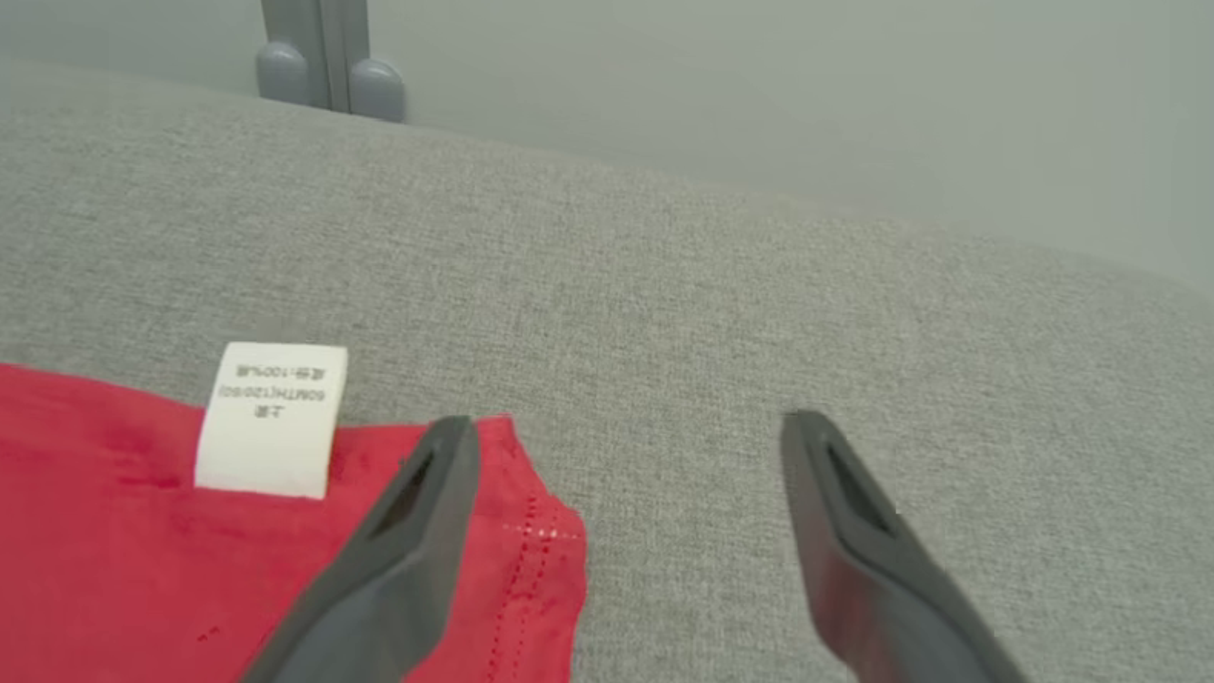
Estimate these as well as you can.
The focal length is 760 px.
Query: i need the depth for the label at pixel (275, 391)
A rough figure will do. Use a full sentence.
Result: From the viewpoint of this photo, the label at pixel (275, 391) is 16 cm away.
